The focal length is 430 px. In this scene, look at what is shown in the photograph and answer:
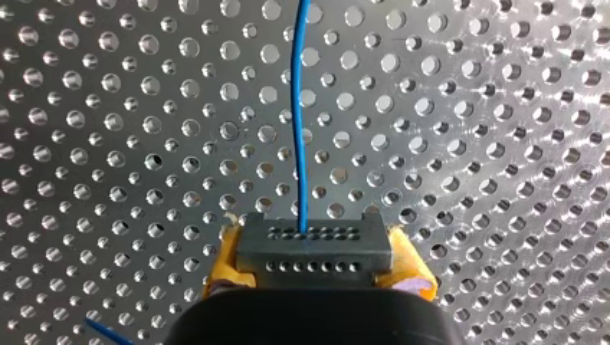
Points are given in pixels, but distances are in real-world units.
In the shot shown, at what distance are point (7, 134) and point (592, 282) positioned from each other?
0.335m

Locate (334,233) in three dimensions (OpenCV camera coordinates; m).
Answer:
(0.008, 0.014, 0.122)

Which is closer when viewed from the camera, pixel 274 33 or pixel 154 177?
pixel 274 33

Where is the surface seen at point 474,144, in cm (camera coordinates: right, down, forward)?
(8.8, -2.1, 22.8)

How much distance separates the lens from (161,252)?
250 millimetres

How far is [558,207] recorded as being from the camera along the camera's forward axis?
23.8 cm

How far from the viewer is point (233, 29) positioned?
21.3 centimetres

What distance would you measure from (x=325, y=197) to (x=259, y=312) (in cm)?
16.3

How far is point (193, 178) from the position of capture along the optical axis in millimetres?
236

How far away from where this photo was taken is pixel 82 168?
23.5 centimetres

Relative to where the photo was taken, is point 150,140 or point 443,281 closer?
point 150,140

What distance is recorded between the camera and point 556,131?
0.745 feet

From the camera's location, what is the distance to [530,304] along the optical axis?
25.6 cm

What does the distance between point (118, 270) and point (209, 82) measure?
0.405 ft

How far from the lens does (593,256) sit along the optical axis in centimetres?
24.7

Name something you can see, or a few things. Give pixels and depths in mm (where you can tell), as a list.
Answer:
- dark grey connector (314, 243): 118 mm
- blue cable (297, 108)

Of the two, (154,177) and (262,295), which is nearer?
(262,295)

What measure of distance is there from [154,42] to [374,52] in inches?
4.30
